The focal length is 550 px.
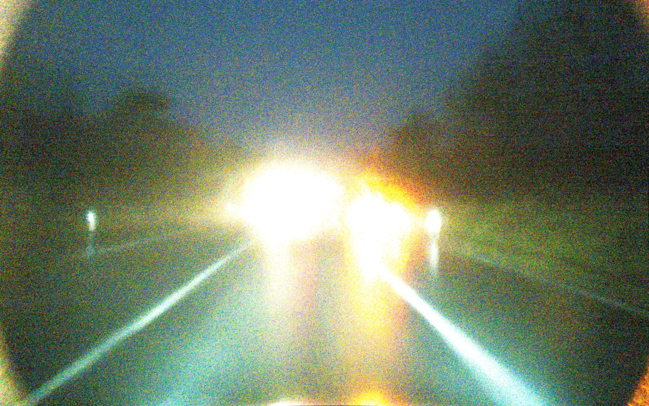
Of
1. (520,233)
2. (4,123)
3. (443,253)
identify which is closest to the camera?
(520,233)

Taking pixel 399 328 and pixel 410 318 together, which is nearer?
pixel 399 328

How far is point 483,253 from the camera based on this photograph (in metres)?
17.9

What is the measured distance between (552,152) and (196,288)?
19.8 meters

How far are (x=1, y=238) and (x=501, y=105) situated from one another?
23579 millimetres

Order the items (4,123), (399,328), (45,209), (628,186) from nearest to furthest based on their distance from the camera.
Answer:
(399,328)
(628,186)
(45,209)
(4,123)

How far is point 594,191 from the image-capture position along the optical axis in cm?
2195

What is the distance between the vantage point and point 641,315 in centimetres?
848

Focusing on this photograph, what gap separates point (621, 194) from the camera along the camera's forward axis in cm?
1913

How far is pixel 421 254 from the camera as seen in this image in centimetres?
2700

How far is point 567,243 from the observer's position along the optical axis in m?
18.2

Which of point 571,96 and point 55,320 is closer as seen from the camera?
point 55,320

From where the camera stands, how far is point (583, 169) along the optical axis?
75.0 feet

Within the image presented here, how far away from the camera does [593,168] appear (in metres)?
22.4

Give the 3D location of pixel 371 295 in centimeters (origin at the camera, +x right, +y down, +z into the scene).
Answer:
(70, 151, 907)

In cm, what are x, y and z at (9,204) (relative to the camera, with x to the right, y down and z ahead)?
(-1550, 24, 2644)

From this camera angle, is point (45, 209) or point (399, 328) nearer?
point (399, 328)

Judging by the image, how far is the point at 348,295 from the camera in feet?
28.6

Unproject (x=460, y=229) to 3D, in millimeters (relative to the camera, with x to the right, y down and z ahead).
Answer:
(7130, 1530, 29825)

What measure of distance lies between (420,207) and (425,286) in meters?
17.6

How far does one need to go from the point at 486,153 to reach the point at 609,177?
997 centimetres

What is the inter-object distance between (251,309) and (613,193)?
17.7m

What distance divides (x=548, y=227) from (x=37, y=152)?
107ft
